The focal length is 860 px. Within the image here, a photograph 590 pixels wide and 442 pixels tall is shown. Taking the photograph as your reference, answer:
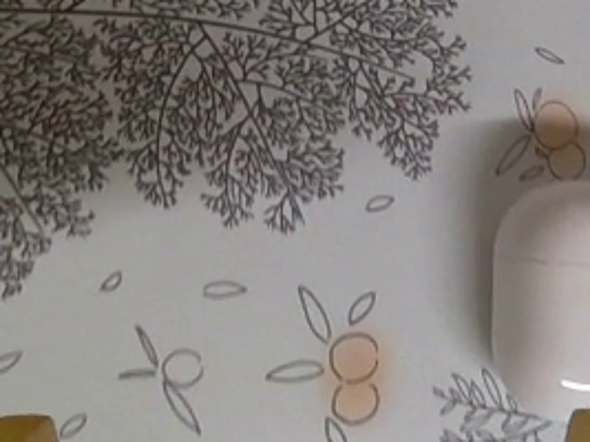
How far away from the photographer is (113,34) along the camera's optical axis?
0.148 meters

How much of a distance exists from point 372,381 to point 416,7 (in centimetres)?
7.1

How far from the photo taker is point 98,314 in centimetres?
14.8

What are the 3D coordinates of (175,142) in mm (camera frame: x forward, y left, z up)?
(151, 21, 14)

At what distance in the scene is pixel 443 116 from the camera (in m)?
0.166

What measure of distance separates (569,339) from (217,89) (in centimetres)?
7.6

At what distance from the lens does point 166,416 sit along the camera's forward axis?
6.00 inches

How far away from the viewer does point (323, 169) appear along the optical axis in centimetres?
15.9

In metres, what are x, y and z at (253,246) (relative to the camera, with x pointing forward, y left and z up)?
(0.156, 0.008, -0.004)

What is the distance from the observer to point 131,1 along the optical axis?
0.486ft

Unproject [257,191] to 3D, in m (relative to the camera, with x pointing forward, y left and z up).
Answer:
(0.156, 0.007, 0.006)

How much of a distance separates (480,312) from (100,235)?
0.074 m

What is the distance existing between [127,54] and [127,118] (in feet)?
0.037

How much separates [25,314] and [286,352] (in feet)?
0.150

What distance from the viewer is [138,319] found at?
0.150m

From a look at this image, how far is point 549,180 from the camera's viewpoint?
0.173 metres

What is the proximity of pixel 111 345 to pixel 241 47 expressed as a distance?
57mm

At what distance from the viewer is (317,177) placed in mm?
159
